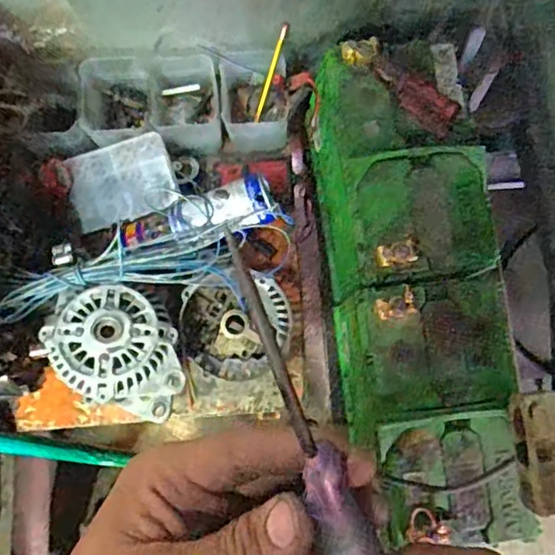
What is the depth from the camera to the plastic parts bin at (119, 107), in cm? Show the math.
Edges: (105, 57), (105, 146)
Real size across the view ≈ 12.1 cm
Size in pixels = 146 - 57 = 89 px
Focal length ≈ 580 px
Distance from the camera = focal length · real size / size in pixels = 580 · 12.1 / 89 = 78.9 cm
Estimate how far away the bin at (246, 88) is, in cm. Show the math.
Edges: (251, 50), (257, 153)
Real size across the view ≈ 14.0 cm
Size in pixels = √((257 - 251)² + (153 - 50)²) = 103 px
Distance from the camera = focal length · real size / size in pixels = 580 · 14.0 / 103 = 78.8 cm
